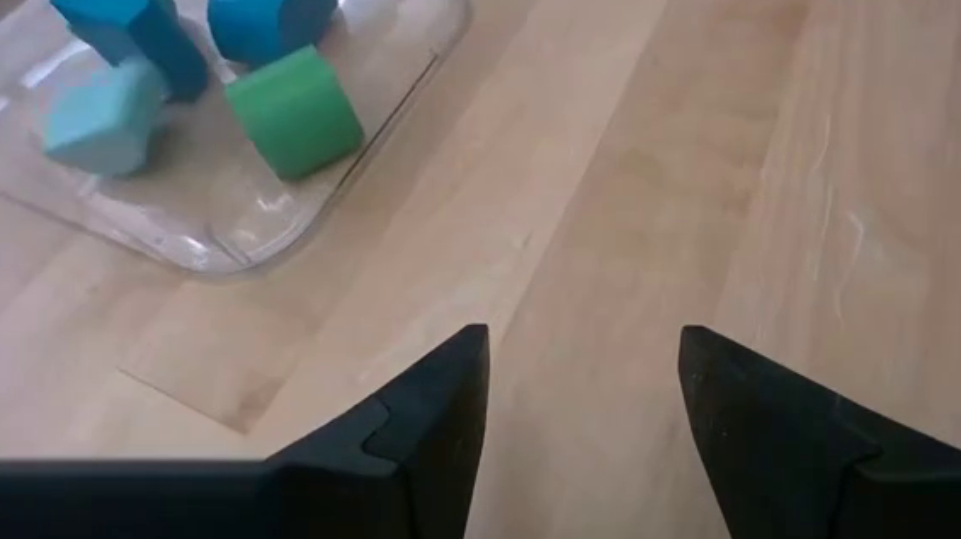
what's the camera-frame offset from the small blue block @ 267,11 to the green block @ 291,102 (left/right, up/down, forward/back)? I need it in mm. Positive means right and down and forward. Format: JSON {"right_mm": 19, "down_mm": 39, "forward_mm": -25}
Can you confirm whether the green block @ 291,102 is narrower than 40 mm? Format: JSON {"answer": true}
